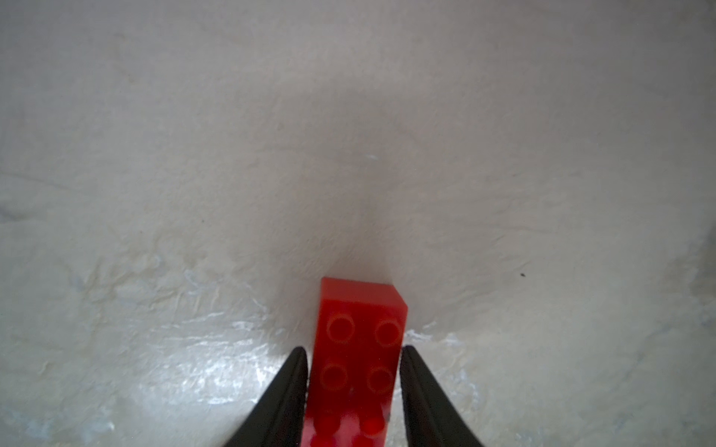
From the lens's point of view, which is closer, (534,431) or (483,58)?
(483,58)

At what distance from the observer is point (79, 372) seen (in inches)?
3.86

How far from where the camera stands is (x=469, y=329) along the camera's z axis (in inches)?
4.56

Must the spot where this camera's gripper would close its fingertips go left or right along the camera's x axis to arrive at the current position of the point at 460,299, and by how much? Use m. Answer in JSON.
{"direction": "right", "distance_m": 0.048}

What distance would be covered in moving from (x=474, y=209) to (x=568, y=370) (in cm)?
9.5

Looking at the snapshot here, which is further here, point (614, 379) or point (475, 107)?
point (614, 379)

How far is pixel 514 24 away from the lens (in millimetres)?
102

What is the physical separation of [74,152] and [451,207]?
14.3 cm

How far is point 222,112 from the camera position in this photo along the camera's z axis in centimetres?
9.3

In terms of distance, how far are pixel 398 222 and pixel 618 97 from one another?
111 mm

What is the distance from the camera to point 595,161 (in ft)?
0.372

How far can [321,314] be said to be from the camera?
8.4cm

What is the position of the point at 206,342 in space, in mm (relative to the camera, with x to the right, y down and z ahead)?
(-60, 46, 102)

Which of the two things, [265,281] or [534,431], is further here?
[534,431]

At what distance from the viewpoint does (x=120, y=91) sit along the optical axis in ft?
0.290

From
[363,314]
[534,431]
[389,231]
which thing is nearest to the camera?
[363,314]

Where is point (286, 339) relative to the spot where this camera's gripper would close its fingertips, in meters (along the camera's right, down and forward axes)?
(-0.029, -0.004, 0.010)

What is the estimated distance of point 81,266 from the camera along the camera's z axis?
9.4 cm

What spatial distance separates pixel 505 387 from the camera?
0.123 metres

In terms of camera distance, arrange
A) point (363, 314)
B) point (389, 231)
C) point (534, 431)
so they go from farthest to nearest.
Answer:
point (534, 431), point (389, 231), point (363, 314)

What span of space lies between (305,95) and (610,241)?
0.498 feet

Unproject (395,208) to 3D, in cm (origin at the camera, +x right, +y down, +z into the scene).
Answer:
(1.7, -0.5, 10.5)

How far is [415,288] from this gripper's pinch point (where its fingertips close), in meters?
0.038

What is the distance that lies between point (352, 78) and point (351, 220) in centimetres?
5.1

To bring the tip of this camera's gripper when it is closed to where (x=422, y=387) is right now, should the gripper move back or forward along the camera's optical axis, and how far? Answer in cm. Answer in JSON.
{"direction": "back", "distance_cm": 2.2}

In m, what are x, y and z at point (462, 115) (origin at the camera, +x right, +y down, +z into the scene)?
(0.045, -0.041, 0.103)
